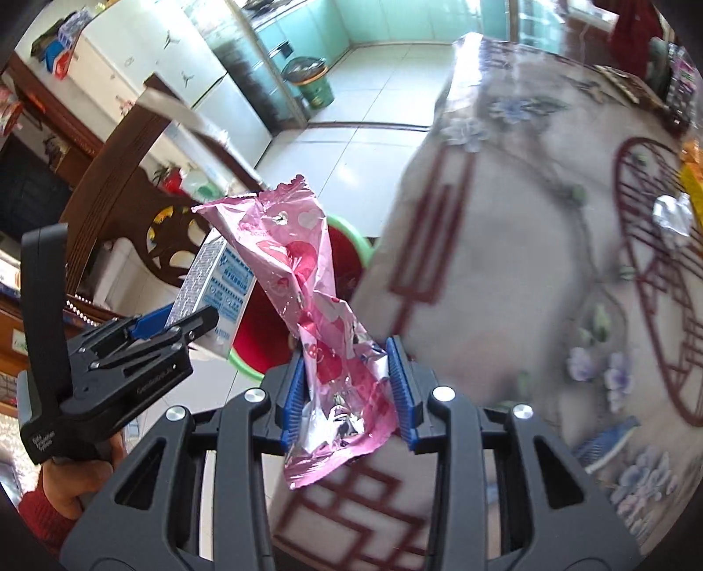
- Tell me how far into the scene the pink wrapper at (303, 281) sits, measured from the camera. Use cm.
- 11.9 centimeters from the camera.
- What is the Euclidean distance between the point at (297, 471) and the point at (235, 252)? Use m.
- Roughly 0.179 meters in a straight line.
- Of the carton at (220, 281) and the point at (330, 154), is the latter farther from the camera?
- Yes
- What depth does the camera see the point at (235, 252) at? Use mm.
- The camera is 215 millimeters from the point at (235, 252).
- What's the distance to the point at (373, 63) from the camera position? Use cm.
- I'd estimate 173.7 centimeters.
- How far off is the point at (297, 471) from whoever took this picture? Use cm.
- I'd estimate 8.8 centimeters.
